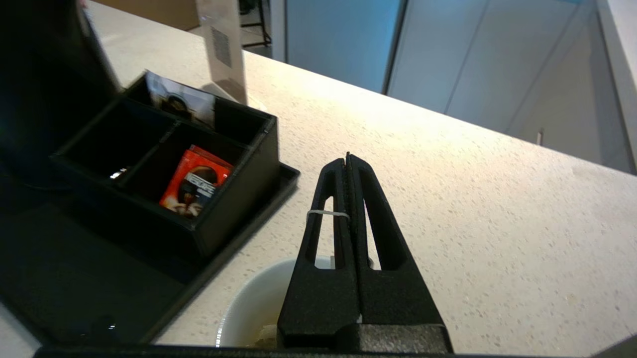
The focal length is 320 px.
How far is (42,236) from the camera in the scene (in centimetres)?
29.0

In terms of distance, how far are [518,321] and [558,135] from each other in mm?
836

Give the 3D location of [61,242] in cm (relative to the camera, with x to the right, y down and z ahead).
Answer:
(-23.2, 5.6, 28.7)

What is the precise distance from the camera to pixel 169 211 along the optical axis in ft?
0.790

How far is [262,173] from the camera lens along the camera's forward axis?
0.292 meters

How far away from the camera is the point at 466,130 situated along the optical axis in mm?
441

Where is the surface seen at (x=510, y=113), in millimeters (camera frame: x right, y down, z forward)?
(811, -283, 1345)

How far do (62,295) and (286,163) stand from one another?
23.5cm

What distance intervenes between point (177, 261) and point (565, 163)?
45.9cm

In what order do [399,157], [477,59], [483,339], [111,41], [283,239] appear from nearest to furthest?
[483,339] < [283,239] < [399,157] < [111,41] < [477,59]

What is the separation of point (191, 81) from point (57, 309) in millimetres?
360

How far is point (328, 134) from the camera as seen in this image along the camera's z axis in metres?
0.419

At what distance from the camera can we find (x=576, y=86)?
2.938ft

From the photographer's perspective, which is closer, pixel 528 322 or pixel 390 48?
pixel 528 322

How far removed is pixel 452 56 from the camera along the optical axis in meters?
1.345

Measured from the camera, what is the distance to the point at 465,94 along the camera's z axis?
1.399 m

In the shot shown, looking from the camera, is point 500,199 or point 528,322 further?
point 500,199
